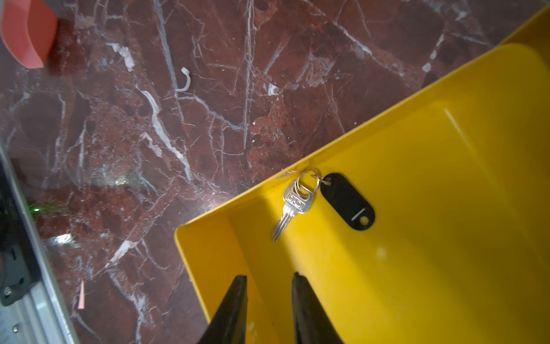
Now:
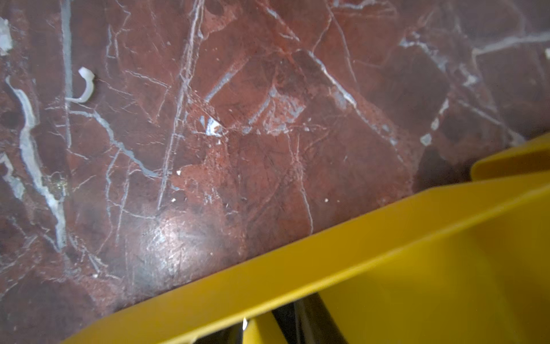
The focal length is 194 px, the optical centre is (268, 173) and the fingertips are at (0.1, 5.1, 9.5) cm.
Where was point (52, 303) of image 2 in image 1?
[191, 212]
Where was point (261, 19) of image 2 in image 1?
[295, 6]
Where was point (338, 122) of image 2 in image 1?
[359, 68]
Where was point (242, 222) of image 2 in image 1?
[299, 147]
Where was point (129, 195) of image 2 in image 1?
[225, 143]
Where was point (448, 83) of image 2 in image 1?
[443, 21]
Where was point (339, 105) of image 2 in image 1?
[359, 56]
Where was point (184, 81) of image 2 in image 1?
[248, 62]
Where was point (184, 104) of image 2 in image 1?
[250, 78]
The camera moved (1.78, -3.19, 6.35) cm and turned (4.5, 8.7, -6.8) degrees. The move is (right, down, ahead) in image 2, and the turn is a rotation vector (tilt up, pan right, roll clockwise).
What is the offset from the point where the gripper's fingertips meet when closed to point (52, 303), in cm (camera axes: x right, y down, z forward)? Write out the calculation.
Same point in image 1: (191, 212)
Lens distortion: small
Corrected for the turn = (191, 212) rotated by (-4.5, -8.7, 6.8) degrees = (147, 220)
Parallax in x = 147 - 52 = 95 px
Pixels from centre = 147 - 268 = -121 px
Depth = (focal length * move right - pixels from centre * move ahead) / parallax = (194 * 1.78 - (-121) * 6.35) / 95 = (345.32 - (-768.35)) / 95 = 1113.67 / 95 = 11.7 cm
Right of the camera ≈ -13.1 cm
Down from the camera ≈ 7.4 cm
Offset = (right, down, depth) - fingertips = (-13.1, 7.4, 11.7) - (0.1, 5.1, 9.5) = (-13.2, 2.3, 2.2) cm
Between the fingers? no
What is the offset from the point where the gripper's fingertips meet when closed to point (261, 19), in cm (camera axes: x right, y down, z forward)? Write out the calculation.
Same point in image 1: (295, 6)
Lens distortion: small
Corrected for the turn = (295, 6) rotated by (-4.5, -8.7, 6.8) degrees = (282, 35)
Parallax in x = 282 - 261 = 21 px
Pixels from centre = 282 - 268 = 14 px
Depth = (focal length * move right - pixels from centre * move ahead) / parallax = (194 * 1.78 - 14 * 6.35) / 21 = (345.32 - 88.9) / 21 = 256.42 / 21 = 12.2 cm
Right of the camera ≈ -0.5 cm
Down from the camera ≈ -9.0 cm
Offset = (right, down, depth) - fingertips = (-0.5, -9.0, 12.2) - (0.1, 5.1, 9.5) = (-0.6, -14.1, 2.7) cm
Between the fingers? no
